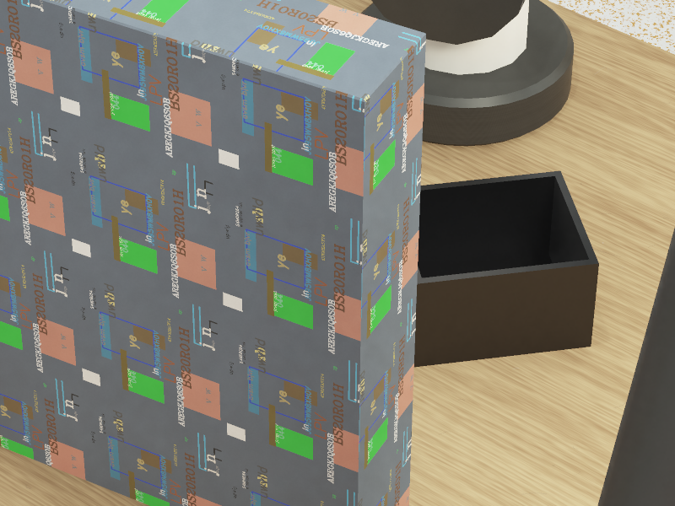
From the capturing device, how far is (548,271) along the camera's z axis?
127.3 centimetres

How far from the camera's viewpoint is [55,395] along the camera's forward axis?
120.2 cm

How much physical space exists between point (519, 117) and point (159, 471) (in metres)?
0.368

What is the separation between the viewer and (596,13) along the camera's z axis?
2.862 meters

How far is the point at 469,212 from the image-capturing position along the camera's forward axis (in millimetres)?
1340

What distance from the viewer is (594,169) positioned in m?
1.436

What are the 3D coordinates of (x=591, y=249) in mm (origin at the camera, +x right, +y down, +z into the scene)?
(134, -2, 1286)

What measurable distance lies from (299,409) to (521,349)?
22.0 cm

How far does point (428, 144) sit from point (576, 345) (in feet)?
0.650

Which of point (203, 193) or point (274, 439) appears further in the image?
point (274, 439)

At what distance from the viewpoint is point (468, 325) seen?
1288 mm

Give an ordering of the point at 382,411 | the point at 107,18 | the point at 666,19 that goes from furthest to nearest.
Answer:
the point at 666,19 > the point at 382,411 > the point at 107,18

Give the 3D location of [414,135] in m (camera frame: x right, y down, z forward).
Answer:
(0.034, -0.051, 1.056)

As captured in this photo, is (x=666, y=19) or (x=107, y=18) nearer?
(x=107, y=18)

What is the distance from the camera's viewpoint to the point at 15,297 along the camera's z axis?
1.173 metres

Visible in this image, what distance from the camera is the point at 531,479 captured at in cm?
123.4

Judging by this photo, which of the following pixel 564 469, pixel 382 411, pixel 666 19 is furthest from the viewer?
pixel 666 19

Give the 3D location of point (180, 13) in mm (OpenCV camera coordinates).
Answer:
(-67, -102, 1039)

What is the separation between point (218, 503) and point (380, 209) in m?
0.215

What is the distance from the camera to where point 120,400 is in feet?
3.871

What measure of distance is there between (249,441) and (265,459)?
0.038 feet

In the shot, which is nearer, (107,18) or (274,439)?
(107,18)

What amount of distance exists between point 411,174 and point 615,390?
10.65 inches
